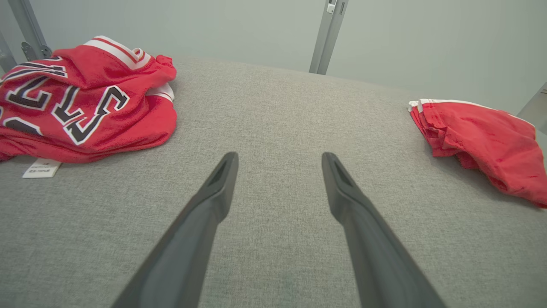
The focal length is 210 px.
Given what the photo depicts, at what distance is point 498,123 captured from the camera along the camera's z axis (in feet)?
0.893

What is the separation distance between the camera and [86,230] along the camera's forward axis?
0.153 metres

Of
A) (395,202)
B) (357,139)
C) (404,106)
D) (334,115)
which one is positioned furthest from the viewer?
(404,106)

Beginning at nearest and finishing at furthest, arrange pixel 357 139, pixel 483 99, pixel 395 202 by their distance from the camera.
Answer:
pixel 395 202 → pixel 357 139 → pixel 483 99

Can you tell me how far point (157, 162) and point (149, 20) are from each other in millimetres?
704

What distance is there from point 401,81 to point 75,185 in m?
0.994

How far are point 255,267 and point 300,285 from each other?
36mm

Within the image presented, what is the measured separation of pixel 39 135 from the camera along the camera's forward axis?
0.173 m

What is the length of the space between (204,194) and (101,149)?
16.5 centimetres

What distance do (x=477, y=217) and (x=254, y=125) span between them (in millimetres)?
270

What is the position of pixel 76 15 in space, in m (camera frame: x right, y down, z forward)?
(-0.651, -0.436, 0.649)

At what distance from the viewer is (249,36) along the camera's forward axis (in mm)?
713

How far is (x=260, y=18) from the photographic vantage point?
2.234 feet

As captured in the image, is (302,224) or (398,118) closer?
(302,224)

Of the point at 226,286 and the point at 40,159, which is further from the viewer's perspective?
the point at 40,159

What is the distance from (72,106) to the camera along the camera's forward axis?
19.1 cm

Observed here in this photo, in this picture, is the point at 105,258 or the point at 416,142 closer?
the point at 105,258

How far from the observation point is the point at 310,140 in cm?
26.0

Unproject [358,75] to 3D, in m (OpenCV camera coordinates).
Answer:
(0.333, -0.282, 0.815)

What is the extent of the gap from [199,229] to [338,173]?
0.193 feet

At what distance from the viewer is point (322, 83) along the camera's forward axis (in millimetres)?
415

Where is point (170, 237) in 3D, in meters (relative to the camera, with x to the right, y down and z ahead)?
(-0.031, 0.027, 0.062)

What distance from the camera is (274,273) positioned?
157 millimetres
